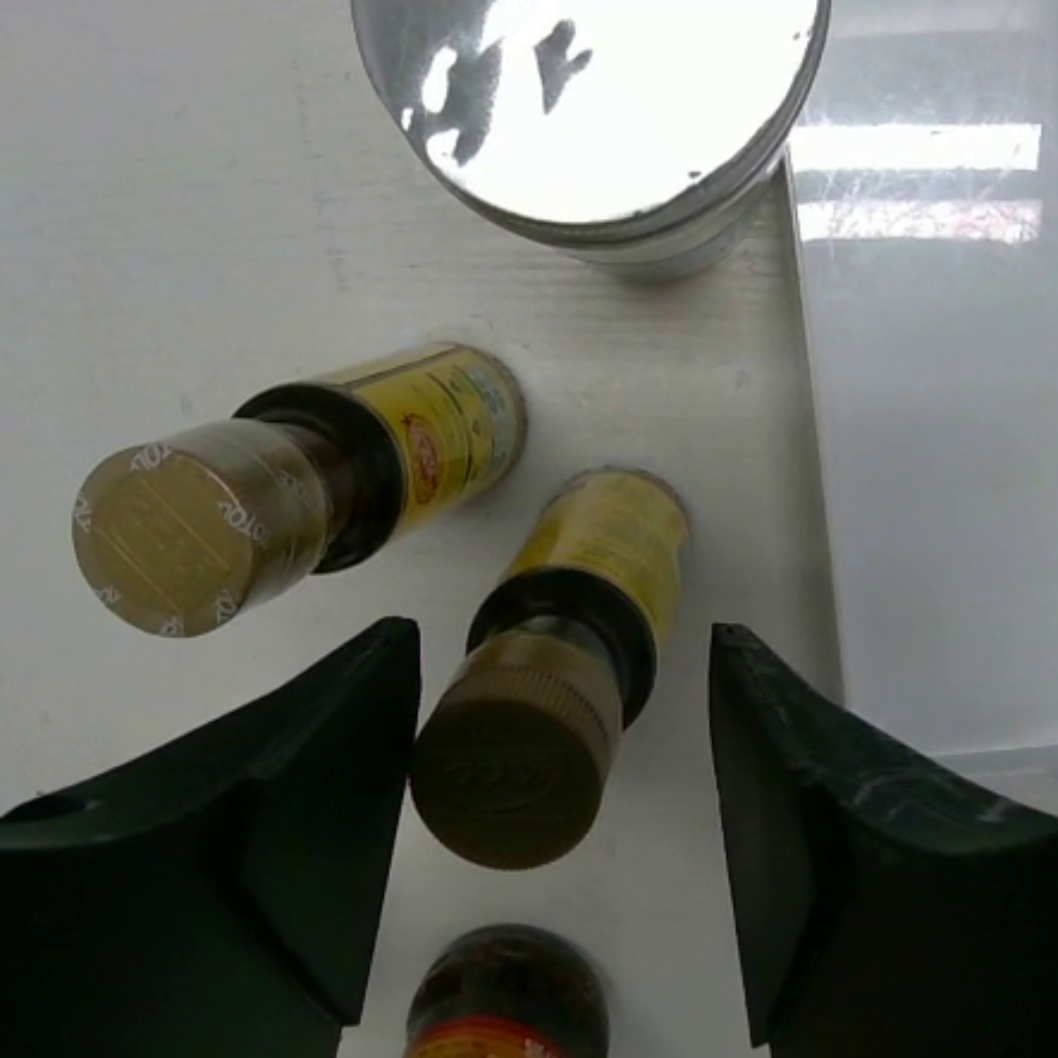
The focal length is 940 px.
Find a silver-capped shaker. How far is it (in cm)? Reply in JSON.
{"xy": [588, 75], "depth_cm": 11.1}
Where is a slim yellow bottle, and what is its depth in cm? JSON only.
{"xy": [564, 612], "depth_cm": 16.1}
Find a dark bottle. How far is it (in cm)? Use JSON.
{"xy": [505, 1030], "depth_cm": 26.8}
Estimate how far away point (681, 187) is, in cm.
11.4
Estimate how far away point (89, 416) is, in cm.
29.0
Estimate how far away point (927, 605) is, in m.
0.267
